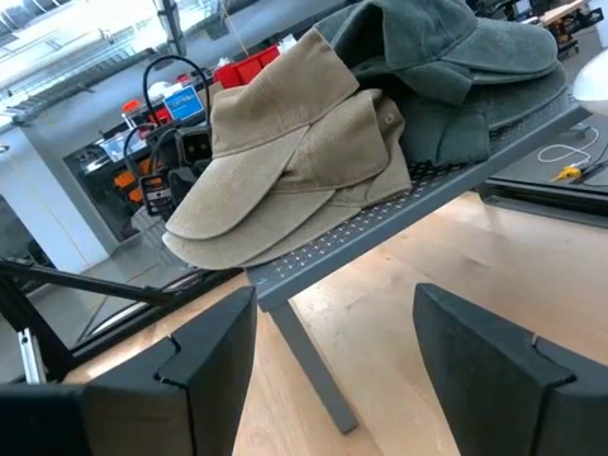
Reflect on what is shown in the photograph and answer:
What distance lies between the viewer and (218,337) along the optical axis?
0.237 ft

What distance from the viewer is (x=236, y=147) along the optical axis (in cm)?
34.6

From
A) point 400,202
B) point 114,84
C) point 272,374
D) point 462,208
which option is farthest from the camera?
point 114,84

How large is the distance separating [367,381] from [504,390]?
12.42 inches

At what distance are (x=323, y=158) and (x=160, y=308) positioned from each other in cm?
65.3

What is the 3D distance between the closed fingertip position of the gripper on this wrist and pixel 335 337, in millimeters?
347

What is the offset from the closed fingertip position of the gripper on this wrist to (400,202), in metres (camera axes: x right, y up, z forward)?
(0.064, 0.039, 0.200)

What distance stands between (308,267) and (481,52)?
0.229 m

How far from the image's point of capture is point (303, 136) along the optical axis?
321 millimetres

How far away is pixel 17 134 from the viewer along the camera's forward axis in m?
4.176

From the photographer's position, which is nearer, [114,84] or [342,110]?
[342,110]

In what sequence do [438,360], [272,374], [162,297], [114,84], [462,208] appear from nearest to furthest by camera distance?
[438,360] → [272,374] → [462,208] → [162,297] → [114,84]

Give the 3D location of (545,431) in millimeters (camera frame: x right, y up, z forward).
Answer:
(35, -29, 59)

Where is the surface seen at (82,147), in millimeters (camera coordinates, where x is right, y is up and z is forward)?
(-2406, 875, 4369)

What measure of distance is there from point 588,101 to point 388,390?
252 mm

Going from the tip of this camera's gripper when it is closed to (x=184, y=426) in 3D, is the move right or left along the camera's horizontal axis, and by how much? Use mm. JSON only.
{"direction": "left", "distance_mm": 24}

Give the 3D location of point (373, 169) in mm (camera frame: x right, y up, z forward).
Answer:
(54, 46, 323)

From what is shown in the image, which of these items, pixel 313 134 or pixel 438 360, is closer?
pixel 438 360

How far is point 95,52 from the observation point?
4.038m

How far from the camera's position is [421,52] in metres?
0.315

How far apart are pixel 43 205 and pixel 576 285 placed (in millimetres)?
5057

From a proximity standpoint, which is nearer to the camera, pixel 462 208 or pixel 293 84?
pixel 293 84

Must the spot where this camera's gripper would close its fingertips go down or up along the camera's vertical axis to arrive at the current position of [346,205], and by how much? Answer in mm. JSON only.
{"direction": "up", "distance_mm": 37}

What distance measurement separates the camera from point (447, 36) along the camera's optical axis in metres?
0.329

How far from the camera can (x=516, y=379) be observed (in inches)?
2.57

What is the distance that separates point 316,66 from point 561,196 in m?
0.314

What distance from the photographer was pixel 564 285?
0.348 metres
